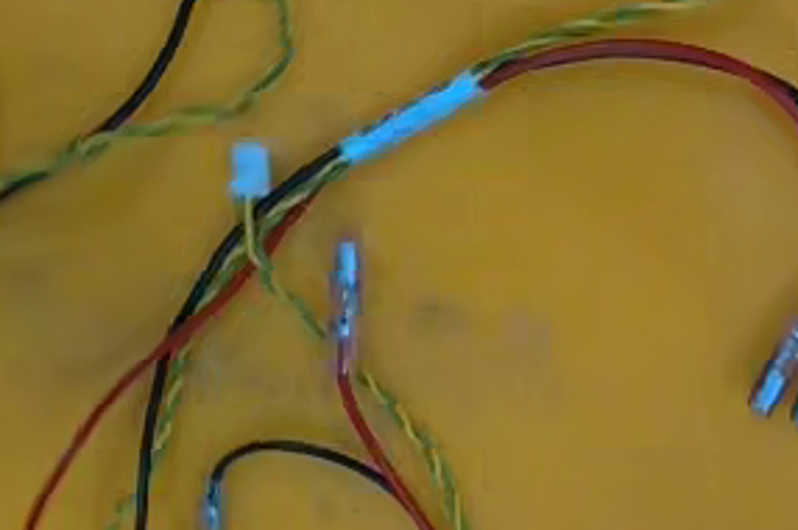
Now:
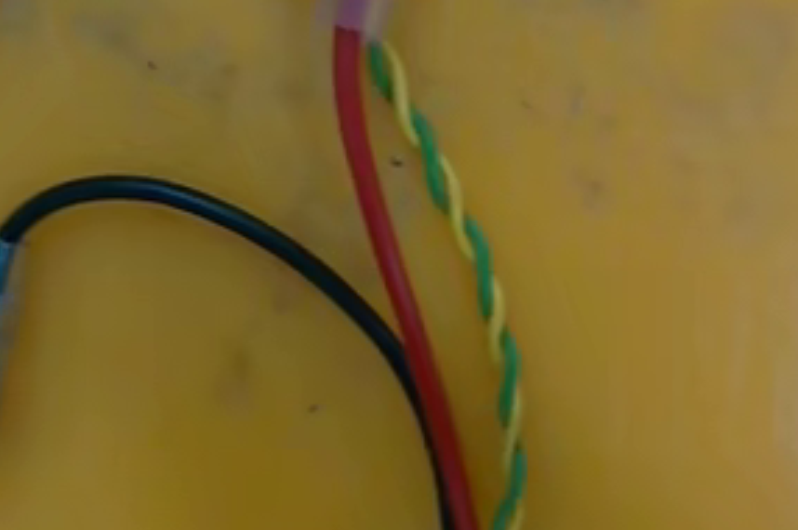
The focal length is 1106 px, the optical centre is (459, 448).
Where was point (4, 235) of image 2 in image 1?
[214, 477]
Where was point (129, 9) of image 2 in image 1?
[249, 374]
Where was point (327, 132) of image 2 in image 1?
[343, 405]
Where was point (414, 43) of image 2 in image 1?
[371, 363]
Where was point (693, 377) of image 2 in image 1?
[533, 475]
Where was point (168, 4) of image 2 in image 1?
[265, 369]
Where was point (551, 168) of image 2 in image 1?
[444, 400]
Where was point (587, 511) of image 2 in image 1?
out of view
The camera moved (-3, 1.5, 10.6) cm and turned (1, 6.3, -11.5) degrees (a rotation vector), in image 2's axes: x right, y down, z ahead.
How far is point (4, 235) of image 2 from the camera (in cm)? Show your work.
In image 1: (214, 477)
Lens distortion: small
Corrected for the turn = (214, 477) rotated by (-1, -6.3, 11.5) degrees = (81, 434)
Disparity in y = 434 - 235 = 199 px
Pixels from centre = 434 - 448 = -14 px
Depth = (focal length * move down - pixels from centre * move ahead) / disparity = (1106 * 1.5 - (-14) * 10.6) / 199 = (1659 - (-148.4)) / 199 = 1807.4 / 199 = 9.1 cm
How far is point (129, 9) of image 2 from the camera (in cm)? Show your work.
In image 1: (249, 374)
Lens distortion: small
Corrected for the turn = (249, 374) rotated by (-1, -6.3, 11.5) degrees = (139, 338)
Disparity in y = 338 - 9 = 329 px
Pixels from centre = 338 - 448 = -110 px
Depth = (focal length * move down - pixels from centre * move ahead) / disparity = (1106 * 1.5 - (-110) * 10.6) / 329 = (1659 - (-1166)) / 329 = 2825 / 329 = 8.6 cm
